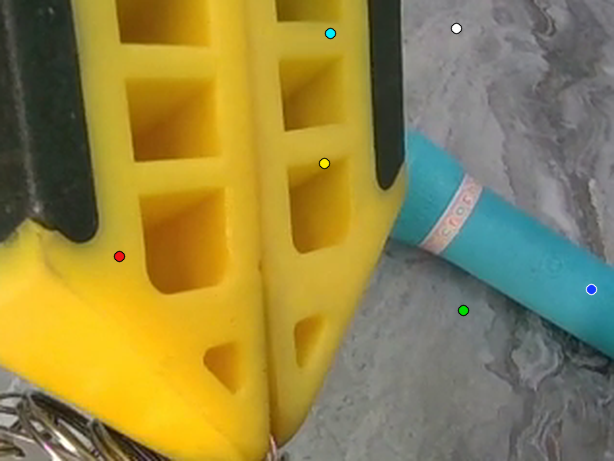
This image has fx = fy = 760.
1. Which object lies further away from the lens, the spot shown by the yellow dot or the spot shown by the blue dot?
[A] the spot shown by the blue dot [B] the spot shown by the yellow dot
A
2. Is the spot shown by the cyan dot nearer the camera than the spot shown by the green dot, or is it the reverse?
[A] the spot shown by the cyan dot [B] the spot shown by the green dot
A
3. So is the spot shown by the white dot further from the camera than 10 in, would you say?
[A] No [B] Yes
B
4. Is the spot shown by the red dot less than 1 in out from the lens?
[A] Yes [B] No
B
